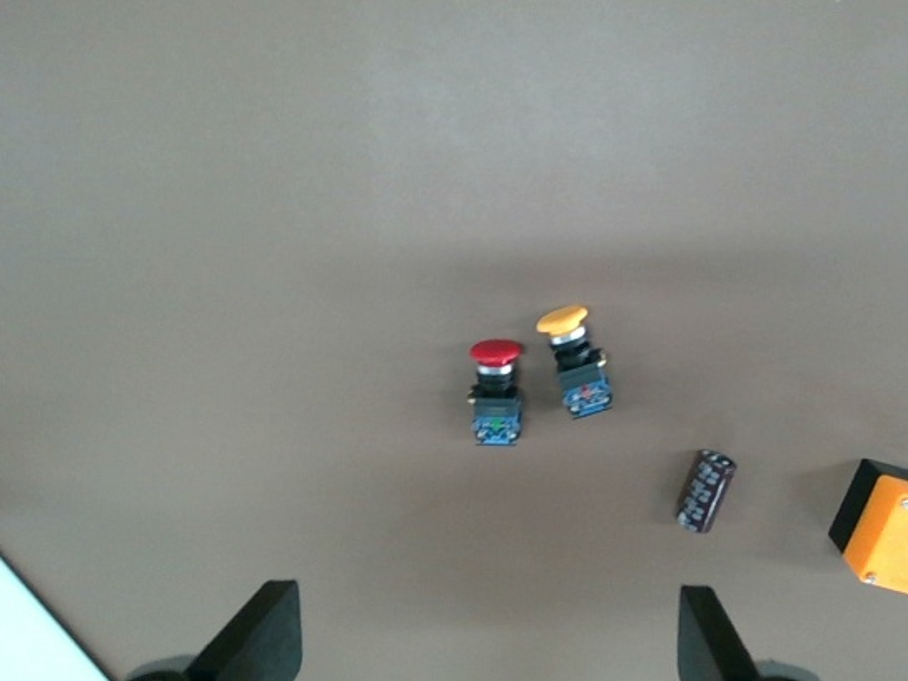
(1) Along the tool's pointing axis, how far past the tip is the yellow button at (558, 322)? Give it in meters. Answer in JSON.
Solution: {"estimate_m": 0.316}
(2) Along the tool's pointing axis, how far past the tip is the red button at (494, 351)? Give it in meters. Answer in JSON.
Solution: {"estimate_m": 0.328}
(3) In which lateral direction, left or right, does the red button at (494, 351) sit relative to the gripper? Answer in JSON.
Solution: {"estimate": "left"}
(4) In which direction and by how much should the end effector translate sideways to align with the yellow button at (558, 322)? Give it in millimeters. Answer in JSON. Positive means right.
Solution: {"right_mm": 28}
